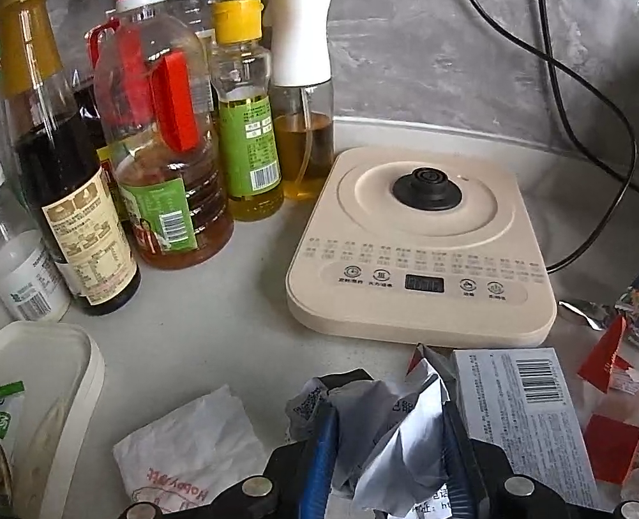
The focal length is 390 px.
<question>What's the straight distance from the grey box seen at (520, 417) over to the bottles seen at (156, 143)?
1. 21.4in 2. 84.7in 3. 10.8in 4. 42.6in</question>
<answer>3</answer>
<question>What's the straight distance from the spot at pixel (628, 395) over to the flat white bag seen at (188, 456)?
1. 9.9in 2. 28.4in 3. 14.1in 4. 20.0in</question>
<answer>1</answer>
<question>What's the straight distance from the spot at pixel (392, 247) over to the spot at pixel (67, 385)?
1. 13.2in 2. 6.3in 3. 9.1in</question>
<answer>3</answer>
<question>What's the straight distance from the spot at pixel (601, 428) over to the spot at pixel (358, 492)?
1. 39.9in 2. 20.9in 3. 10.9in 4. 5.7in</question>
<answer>4</answer>
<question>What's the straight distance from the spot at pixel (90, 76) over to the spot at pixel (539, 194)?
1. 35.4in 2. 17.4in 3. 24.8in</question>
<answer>2</answer>
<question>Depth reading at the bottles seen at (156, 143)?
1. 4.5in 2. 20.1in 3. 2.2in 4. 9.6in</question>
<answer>4</answer>
